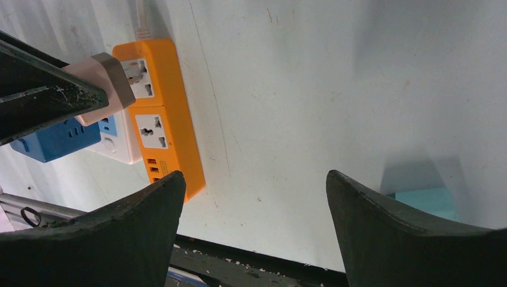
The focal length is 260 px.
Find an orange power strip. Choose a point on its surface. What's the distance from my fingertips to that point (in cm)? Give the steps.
Where the fingertips would meet: pixel (254, 175), depth ≈ 14.9 cm
Orange power strip: pixel (159, 110), depth ≈ 23.1 cm
Forward = object depth − fingertip depth = 23.1 − 14.9 = 8.2 cm
Right of the fingertips ≈ -8.6 cm
Down from the fingertips ≈ -4.8 cm
Straight-line distance = √(forward² + right² + down²) = √(8.2² + (-8.6)² + (-4.8)²) = 12.8 cm
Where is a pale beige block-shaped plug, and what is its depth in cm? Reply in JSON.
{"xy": [99, 70], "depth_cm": 18.6}
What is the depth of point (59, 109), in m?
0.169
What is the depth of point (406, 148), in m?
0.179
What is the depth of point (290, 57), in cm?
19.1
